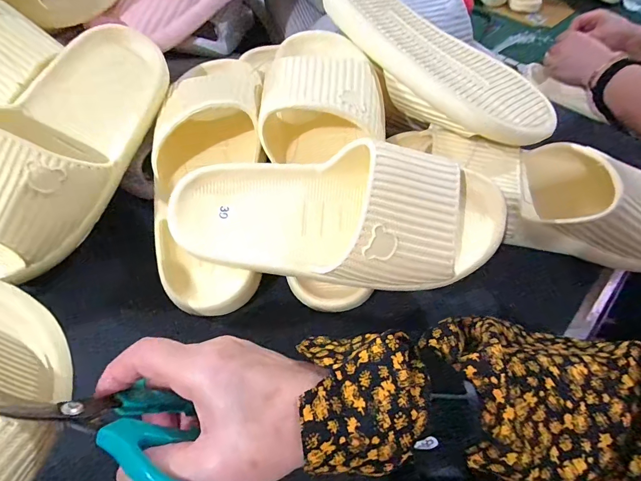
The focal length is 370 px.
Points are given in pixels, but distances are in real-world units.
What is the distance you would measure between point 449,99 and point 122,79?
0.935 feet

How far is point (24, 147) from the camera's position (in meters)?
0.26

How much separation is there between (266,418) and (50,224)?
22.5 centimetres

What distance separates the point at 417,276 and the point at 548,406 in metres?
0.10

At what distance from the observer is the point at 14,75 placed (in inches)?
12.13

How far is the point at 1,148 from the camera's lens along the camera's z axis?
25.7 cm

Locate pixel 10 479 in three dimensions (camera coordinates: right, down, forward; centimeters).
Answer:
(-14.2, 10.9, 16.9)

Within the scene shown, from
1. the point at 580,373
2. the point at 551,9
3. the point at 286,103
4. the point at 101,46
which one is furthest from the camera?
the point at 551,9

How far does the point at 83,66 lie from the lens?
1.036ft

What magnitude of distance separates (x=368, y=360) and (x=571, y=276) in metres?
0.25

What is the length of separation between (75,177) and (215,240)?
11.6cm

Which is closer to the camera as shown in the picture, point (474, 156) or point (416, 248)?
point (416, 248)

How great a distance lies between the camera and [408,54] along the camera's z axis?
32.7 centimetres

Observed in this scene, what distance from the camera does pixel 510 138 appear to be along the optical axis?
31.4 cm

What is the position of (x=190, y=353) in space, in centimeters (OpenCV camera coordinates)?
(-6.7, 5.8, 19.0)

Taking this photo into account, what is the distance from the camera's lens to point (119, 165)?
1.034 feet

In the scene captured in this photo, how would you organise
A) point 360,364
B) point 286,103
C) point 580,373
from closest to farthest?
point 360,364 → point 580,373 → point 286,103

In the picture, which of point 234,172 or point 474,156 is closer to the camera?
point 234,172

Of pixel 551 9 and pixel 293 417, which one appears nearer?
pixel 293 417

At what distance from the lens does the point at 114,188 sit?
316 mm

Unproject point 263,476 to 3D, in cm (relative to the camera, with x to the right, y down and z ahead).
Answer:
(-2.7, 11.0, 17.2)

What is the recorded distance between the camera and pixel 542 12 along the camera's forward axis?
1.05 metres

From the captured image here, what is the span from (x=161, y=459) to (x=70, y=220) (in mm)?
205
